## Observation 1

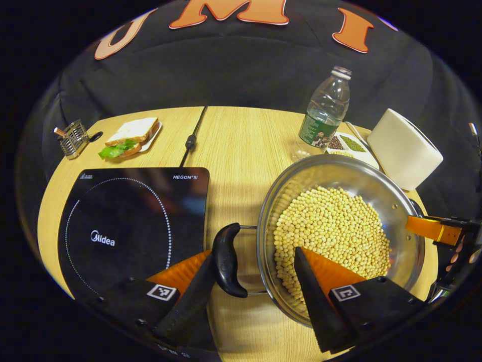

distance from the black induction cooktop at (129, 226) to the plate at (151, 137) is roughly 0.255 m
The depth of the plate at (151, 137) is 0.324 m.
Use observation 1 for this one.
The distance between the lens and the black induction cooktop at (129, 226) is 0.157 m.
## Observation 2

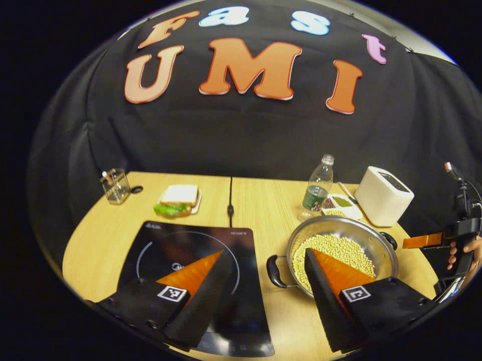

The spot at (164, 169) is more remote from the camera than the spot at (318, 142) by 0.121 m.
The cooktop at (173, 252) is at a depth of 0.281 m.
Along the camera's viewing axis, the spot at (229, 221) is 0.446 m out.
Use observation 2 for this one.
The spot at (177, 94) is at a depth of 0.496 m.
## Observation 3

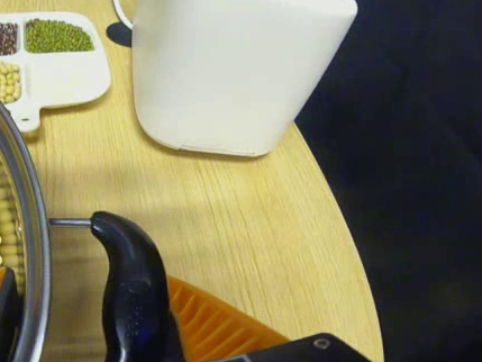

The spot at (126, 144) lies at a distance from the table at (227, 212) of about 0.078 m.
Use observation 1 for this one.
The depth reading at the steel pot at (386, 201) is 0.195 m.
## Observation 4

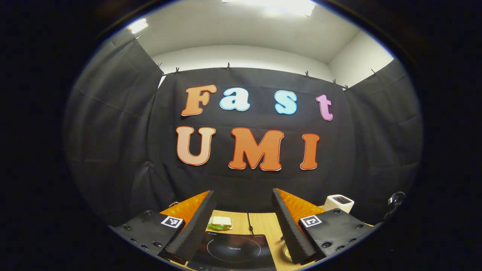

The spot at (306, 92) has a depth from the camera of 0.898 m.
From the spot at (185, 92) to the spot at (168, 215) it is 1.110 m.
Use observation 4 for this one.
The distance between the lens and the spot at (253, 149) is 0.755 m.
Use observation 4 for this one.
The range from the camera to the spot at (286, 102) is 0.862 m.
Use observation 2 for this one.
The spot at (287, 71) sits 0.431 m from the camera.
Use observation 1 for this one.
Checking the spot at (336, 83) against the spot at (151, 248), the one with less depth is the spot at (151, 248).
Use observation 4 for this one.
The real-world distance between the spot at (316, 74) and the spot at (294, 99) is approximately 1.346 m.
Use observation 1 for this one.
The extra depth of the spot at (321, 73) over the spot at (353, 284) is 0.264 m.
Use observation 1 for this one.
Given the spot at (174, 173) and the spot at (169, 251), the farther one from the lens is the spot at (174, 173).
